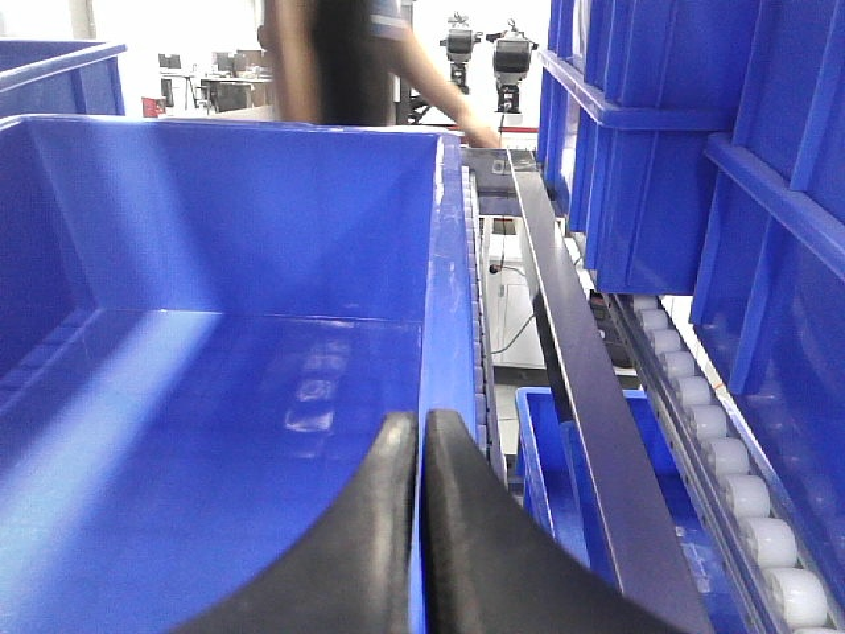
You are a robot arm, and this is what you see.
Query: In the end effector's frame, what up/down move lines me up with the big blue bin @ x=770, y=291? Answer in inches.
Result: 3.4 in down
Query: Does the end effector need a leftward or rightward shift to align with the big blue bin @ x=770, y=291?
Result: right
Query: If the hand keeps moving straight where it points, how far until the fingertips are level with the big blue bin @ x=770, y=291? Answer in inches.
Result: 12.3 in
